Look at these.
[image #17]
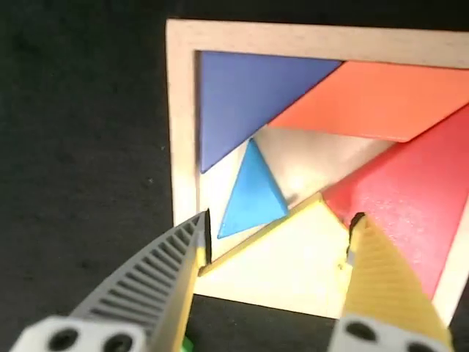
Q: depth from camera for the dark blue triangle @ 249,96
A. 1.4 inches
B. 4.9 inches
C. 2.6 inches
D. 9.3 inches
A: B.
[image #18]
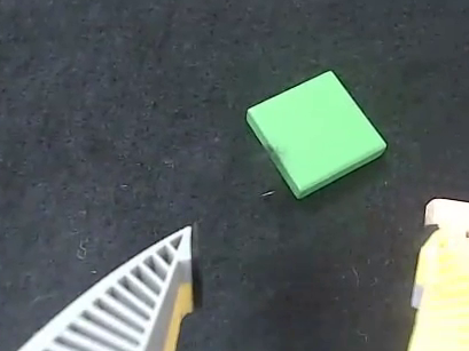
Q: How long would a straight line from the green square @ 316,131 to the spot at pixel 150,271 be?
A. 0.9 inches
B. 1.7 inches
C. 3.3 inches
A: C.
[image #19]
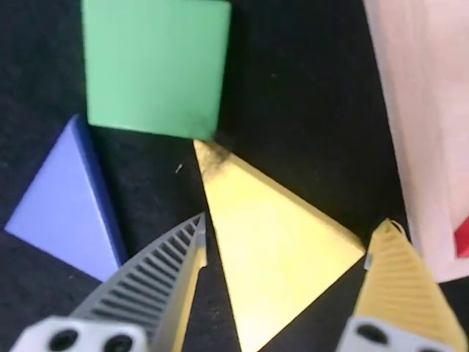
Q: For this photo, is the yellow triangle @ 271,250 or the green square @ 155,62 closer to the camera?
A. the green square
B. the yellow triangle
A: A.
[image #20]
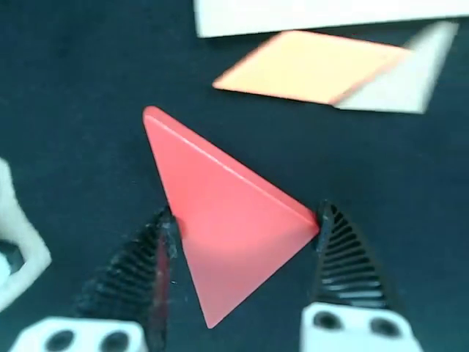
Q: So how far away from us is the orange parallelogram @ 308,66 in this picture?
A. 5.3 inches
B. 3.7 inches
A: A.
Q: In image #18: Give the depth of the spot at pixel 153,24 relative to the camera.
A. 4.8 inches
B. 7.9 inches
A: B.
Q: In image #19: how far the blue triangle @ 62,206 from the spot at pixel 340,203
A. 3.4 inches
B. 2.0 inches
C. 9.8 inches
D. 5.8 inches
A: A.
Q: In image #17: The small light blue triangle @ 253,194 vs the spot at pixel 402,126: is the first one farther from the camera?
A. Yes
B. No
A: A.
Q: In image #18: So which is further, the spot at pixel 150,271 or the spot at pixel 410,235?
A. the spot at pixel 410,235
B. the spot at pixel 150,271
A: A.
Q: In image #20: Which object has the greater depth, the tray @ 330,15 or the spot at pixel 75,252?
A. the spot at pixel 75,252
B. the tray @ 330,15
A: A.
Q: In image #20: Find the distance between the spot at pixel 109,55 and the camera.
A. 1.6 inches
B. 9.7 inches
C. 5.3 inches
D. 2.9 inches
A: C.
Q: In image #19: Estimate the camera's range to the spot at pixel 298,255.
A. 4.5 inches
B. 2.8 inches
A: A.
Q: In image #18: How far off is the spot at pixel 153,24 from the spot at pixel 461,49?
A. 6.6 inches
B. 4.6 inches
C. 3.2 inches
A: B.
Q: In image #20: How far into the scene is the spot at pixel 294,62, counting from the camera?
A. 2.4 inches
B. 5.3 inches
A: B.
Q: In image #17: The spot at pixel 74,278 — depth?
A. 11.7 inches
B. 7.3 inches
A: B.
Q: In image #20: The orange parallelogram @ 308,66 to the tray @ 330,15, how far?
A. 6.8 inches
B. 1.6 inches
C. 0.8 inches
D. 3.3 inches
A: C.
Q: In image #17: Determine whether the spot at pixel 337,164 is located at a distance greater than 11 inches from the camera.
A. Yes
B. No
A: B.
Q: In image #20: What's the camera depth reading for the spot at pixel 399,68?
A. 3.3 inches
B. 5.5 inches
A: B.
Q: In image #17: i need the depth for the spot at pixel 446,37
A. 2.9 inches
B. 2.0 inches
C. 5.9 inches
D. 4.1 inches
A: D.
